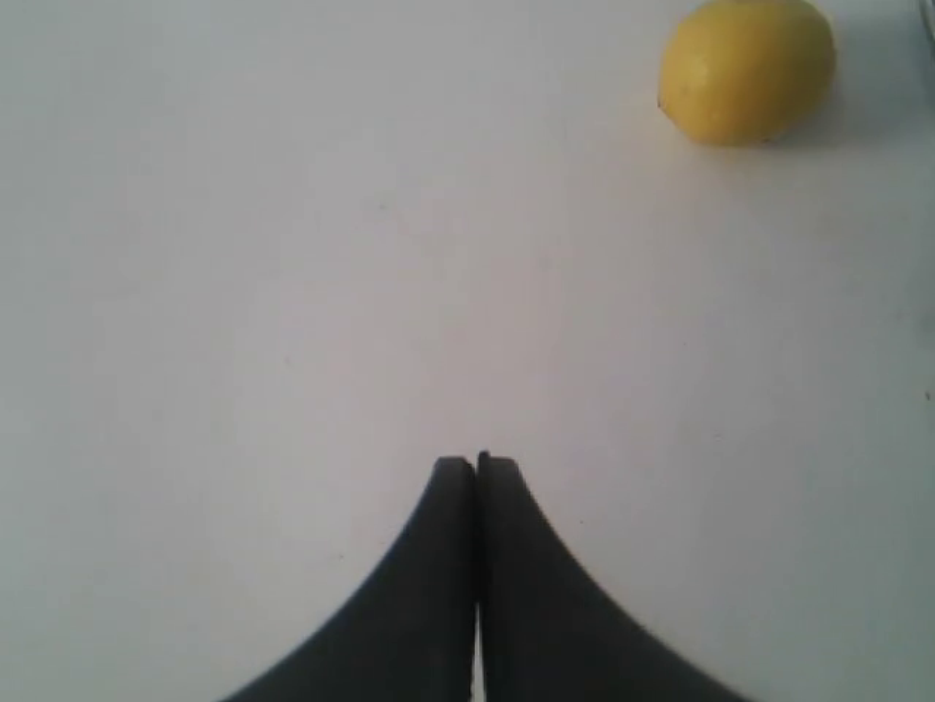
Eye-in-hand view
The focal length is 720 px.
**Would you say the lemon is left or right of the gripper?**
right

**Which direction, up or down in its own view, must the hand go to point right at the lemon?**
up

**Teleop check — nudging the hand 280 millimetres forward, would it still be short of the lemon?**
no

